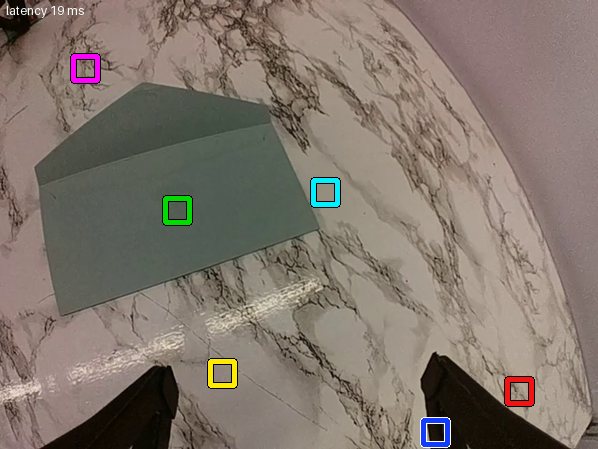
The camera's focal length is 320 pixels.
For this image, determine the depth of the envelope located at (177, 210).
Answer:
approximately 24.4 centimetres
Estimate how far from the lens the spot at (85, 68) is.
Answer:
approximately 26.1 centimetres
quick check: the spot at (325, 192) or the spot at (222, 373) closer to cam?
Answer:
the spot at (222, 373)
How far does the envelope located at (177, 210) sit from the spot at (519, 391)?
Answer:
approximately 41.5 centimetres
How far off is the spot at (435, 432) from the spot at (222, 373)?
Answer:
approximately 16.8 centimetres
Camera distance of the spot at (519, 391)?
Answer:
approximately 27.8 centimetres
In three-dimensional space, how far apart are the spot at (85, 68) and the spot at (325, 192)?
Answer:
approximately 27.8 centimetres
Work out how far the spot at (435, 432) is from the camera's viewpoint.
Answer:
approximately 8.0 centimetres
